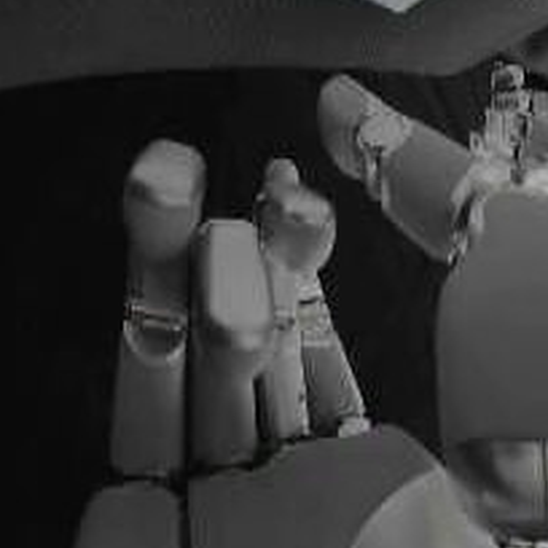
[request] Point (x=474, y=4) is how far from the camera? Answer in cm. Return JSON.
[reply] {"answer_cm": 36.4}
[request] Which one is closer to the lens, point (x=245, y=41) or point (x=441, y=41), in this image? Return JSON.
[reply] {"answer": "point (x=245, y=41)"}
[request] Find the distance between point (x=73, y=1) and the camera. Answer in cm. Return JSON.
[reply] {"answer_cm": 18.1}
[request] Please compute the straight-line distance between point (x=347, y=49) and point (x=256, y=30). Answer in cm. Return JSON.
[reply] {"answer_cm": 16.4}
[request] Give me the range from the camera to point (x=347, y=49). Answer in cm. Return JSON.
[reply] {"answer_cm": 41.2}
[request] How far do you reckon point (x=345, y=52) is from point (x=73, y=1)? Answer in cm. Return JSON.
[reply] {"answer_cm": 33.2}
